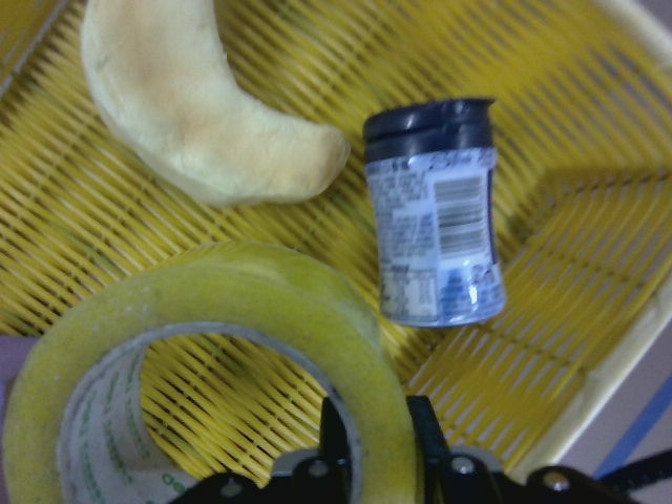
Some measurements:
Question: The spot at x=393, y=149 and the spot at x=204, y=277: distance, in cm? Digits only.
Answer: 8.4

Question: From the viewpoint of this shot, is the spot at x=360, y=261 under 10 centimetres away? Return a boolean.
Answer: False

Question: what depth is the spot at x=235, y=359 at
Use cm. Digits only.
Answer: 22.1

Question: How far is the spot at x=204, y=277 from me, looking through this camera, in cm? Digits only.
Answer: 11.8

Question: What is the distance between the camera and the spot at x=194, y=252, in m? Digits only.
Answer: 0.145

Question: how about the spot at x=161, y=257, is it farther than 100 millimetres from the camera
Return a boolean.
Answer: True

